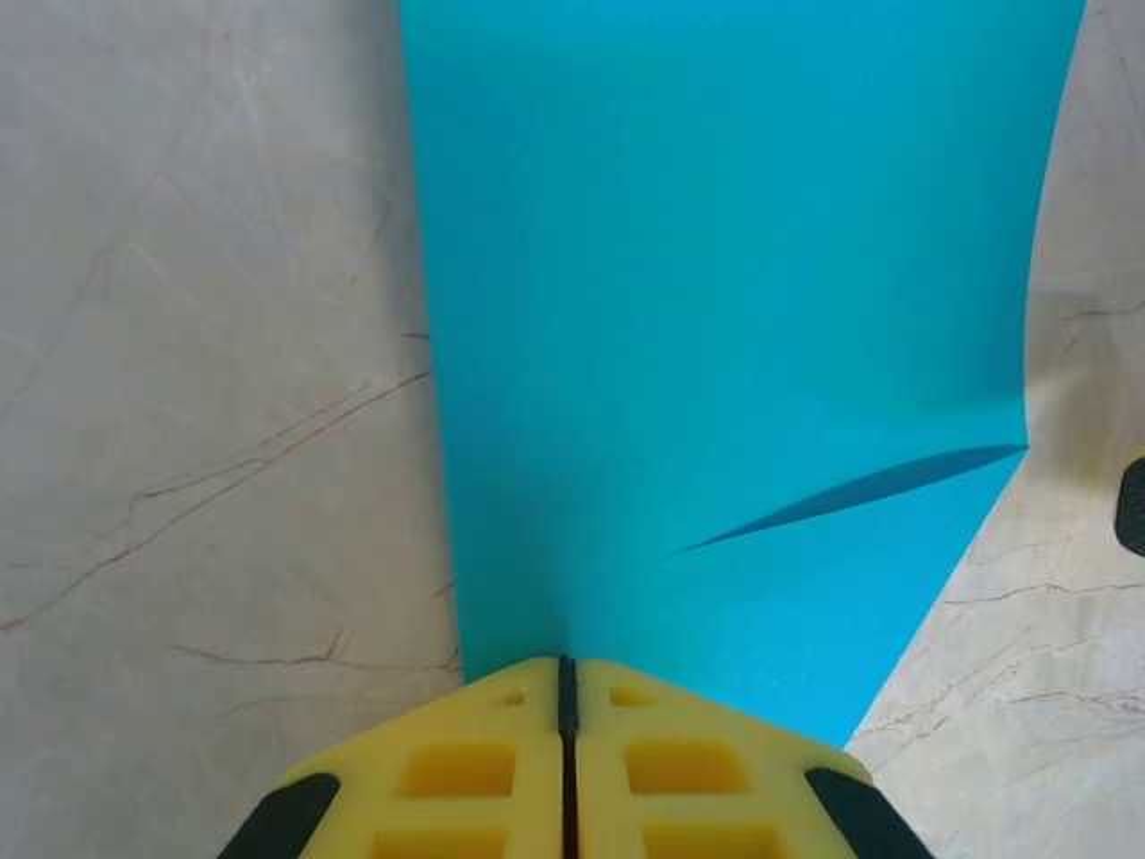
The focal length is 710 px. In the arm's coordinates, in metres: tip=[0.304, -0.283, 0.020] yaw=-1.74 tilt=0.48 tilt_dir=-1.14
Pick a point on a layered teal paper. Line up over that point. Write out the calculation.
Layered teal paper: at (729, 228)
Where the gripper would land: (560, 688)
Offset right in the image: about 0.022 m
Offset up in the image: about 0.061 m
Image right, in the arm's axes = (cos(yaw), sin(yaw)) = (cos(-1.74), sin(-1.74)) = (-0.168, -0.986)
Image up, in the arm's axes = (-sin(yaw), cos(yaw)) = (0.986, -0.168)
Move = offset right * image right + offset up * image up = 0.022 * (-0.168, -0.986) + 0.061 * (0.986, -0.168) = (0.056, -0.032) m
Target = tip + move = (0.304, -0.283) + (0.056, -0.032) = (0.360, -0.315) m
Length of the move = sqrt(0.056^2 + (-0.032)^2) = 0.064 m
Lined up already (within 0.02 m)? 0.064 >= 0.02, so no
